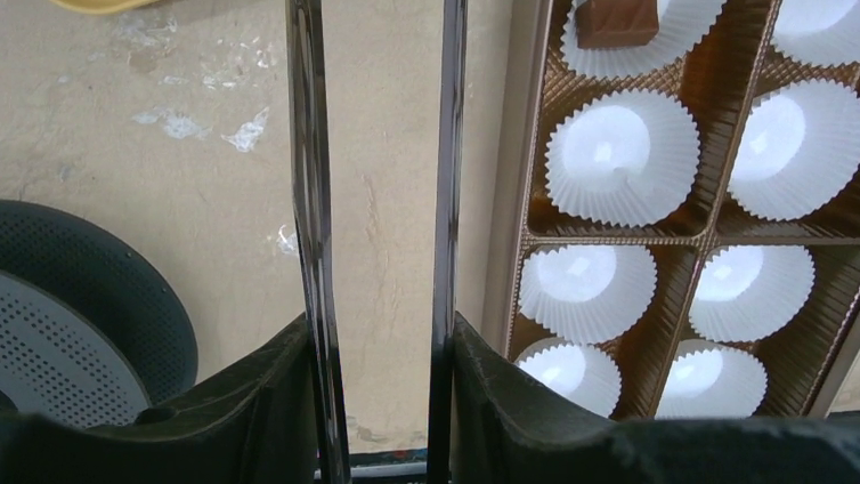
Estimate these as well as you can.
<question>If this image were shown on a transparent display and viewed from its back, is the chocolate seen at [616, 21] to the right or left of the grey perforated spool seen at [2, 335]?</question>
<answer>Left</answer>
<question>Taking min over x of the image's centre point and the chocolate seen at [616, 21], which would be picked, the object or the centre?</question>
<answer>The centre</answer>
<question>If the gripper moved left, as seen from its wrist camera, would that carry it toward the grey perforated spool seen at [2, 335]?</question>
<answer>Yes</answer>
<question>Pushing the brown box seen at [731, 70] from its left side in the image, would it travel toward the middle or the edge of the photo?</question>
<answer>The edge</answer>
